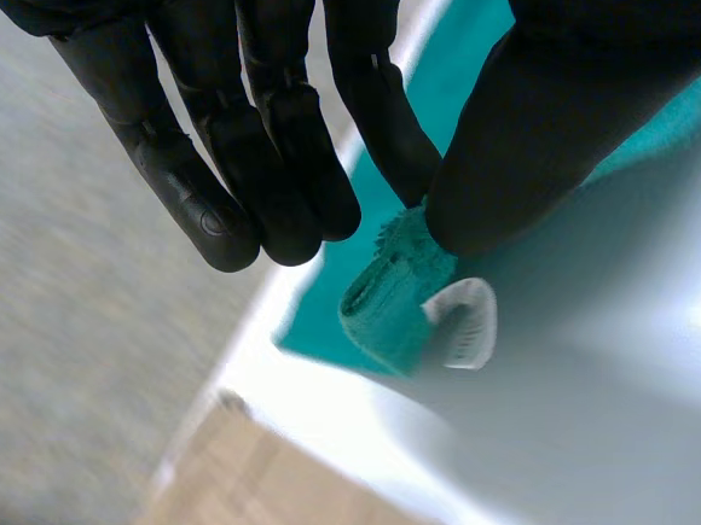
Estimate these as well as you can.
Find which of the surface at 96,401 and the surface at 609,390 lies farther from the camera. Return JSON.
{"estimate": "surface at 96,401"}
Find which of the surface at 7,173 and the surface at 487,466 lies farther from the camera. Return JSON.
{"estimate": "surface at 7,173"}
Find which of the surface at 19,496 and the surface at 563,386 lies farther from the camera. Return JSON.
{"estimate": "surface at 19,496"}
